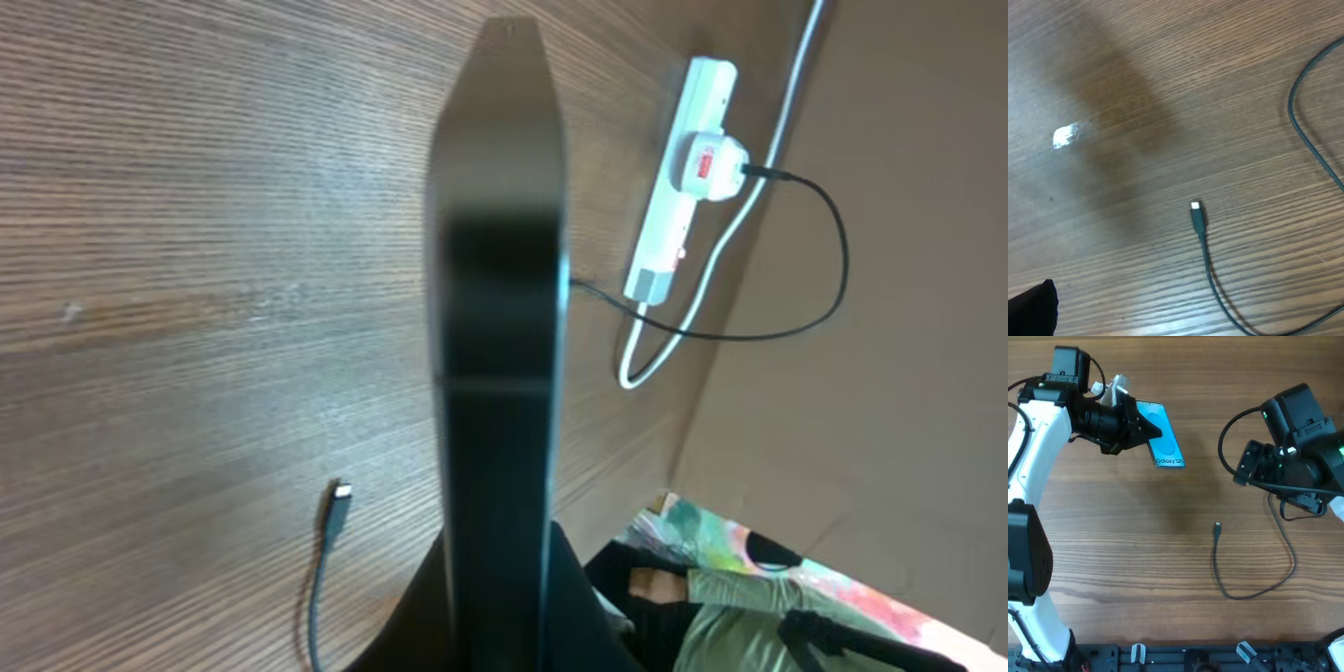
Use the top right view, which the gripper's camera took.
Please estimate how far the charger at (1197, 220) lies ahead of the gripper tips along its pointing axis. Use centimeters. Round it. 21 cm along the approach axis.
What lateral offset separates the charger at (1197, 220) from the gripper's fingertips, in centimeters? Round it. Approximately 2 cm to the left.
